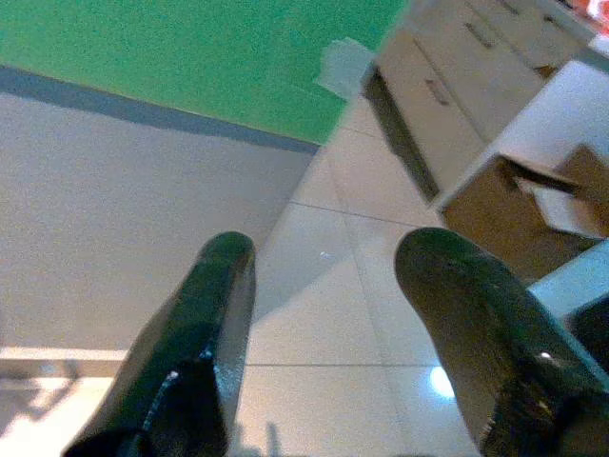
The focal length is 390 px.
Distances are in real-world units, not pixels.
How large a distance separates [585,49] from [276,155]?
3.569 ft

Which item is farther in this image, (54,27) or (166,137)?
(166,137)

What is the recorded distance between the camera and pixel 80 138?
330 mm

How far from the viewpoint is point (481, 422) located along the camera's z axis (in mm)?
69

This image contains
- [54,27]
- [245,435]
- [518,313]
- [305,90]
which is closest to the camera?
[518,313]

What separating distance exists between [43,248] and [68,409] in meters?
0.42

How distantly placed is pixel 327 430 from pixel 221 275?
0.86m

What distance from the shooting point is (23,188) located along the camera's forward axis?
36.4 cm

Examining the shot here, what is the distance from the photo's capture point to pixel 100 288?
20.36 inches

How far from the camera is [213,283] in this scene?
0.07 m

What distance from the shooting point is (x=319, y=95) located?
320mm

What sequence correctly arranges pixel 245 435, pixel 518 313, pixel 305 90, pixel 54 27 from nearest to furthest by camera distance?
1. pixel 518 313
2. pixel 54 27
3. pixel 305 90
4. pixel 245 435

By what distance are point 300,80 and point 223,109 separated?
0.07m

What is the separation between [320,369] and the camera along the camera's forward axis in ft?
2.91

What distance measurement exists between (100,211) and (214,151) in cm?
14.7

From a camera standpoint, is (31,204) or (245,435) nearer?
(31,204)

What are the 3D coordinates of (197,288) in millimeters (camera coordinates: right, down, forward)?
(-19, 11, 70)

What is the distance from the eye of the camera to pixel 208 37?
270mm

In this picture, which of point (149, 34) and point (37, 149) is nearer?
point (149, 34)

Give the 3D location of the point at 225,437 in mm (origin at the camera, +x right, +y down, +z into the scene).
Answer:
(-14, 38, 69)

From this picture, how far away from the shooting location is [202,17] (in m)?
0.26

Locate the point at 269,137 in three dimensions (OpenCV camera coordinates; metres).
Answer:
(-0.031, -0.079, 0.352)

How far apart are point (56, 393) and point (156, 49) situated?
70.0 centimetres
